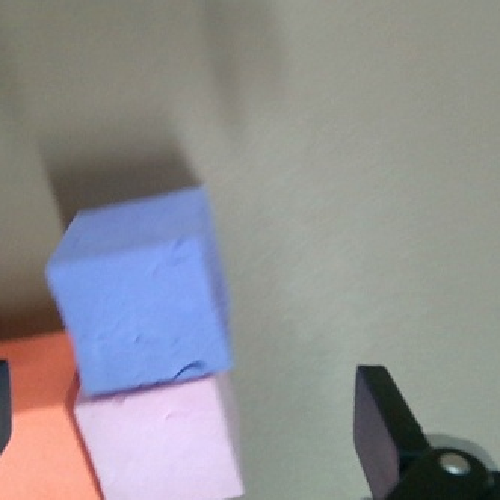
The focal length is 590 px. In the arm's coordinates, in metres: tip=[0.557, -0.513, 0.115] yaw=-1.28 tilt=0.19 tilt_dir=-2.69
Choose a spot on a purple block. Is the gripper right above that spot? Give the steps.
Purple block: at (139, 289)
Where the gripper would land: (188, 288)
Error right in the image ≈ -0.019 m
Error up in the image ≈ 0.000 m
Image right, in the arm's axes = (cos(yaw), sin(yaw)) = (cos(-1.28), sin(-1.28)) = (0.287, -0.958)
Image up, in the arm's axes = (-sin(yaw), cos(yaw)) = (0.958, 0.287)
Move = error right × image right + error up × image up = -0.019 × (0.287, -0.958) + 0.000 × (0.958, 0.287) = (-0.005, 0.018) m
Target = tip + move = (0.557, -0.513) + (-0.005, 0.018) = (0.552, -0.495) m
Length of the move = √((-0.005)² + 0.018²) = 0.019 m
Lined up (within 0.02 m)? 0.019 < 0.02, so yes
